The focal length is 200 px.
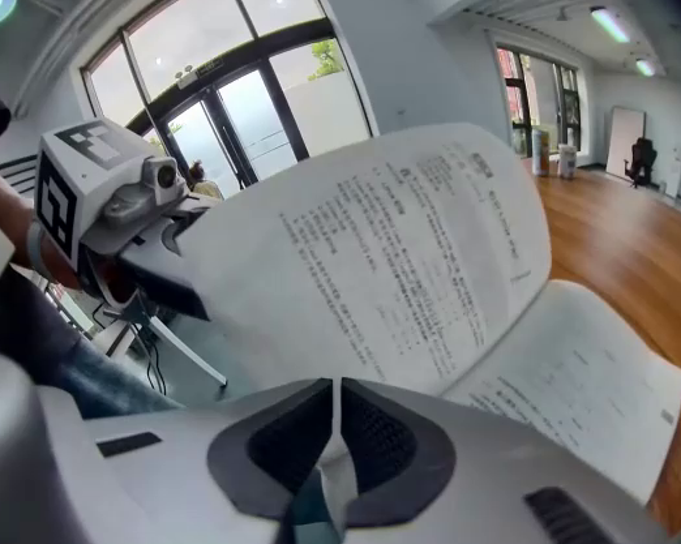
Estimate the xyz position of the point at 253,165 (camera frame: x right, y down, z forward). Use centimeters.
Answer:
(-115.7, -145.8, 237.0)

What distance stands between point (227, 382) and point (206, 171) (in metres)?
2.67

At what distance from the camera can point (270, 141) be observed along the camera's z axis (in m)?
2.26

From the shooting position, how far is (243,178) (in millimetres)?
2407

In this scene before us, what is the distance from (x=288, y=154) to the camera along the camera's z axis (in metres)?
2.39

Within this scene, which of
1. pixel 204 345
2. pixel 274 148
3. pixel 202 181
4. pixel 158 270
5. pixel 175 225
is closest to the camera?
pixel 158 270

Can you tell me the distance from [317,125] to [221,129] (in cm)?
126.7

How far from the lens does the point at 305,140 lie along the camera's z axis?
232.5 centimetres

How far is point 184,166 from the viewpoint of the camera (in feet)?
7.00

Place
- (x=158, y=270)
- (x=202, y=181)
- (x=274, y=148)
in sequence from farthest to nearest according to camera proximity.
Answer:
(x=274, y=148)
(x=202, y=181)
(x=158, y=270)

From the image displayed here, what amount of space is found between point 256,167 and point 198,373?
2.50 m

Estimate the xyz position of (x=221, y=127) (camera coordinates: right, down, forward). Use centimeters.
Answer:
(-153.2, -191.5, 202.3)

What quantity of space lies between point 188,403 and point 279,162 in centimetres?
280.9

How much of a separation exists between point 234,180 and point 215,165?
0.34 m

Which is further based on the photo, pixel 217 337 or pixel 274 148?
pixel 274 148

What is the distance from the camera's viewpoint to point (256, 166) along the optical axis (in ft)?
7.82

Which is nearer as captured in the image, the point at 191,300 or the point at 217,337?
the point at 191,300

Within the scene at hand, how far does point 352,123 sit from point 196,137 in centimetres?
210.5

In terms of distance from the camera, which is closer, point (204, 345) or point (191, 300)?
point (191, 300)

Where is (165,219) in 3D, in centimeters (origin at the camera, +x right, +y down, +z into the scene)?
(-12.4, -3.9, 11.0)

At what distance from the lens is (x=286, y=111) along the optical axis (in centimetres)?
207.9

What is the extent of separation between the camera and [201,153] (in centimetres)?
212.8

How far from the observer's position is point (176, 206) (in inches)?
5.00
